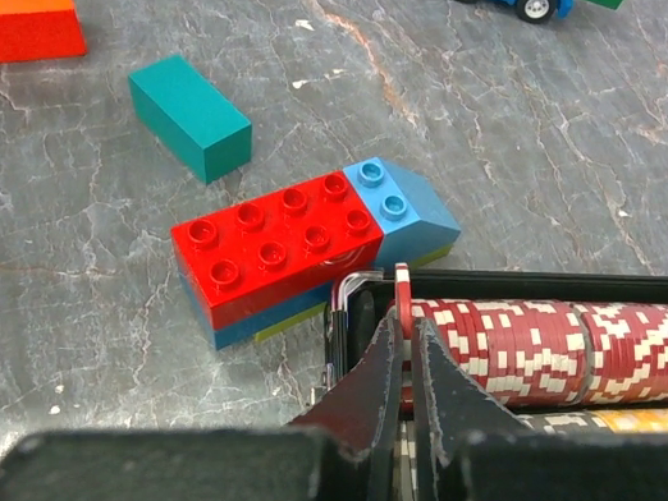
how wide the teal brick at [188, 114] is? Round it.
about 0.03 m
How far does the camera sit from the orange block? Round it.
about 0.23 m
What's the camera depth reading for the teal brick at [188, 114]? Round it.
about 0.23 m
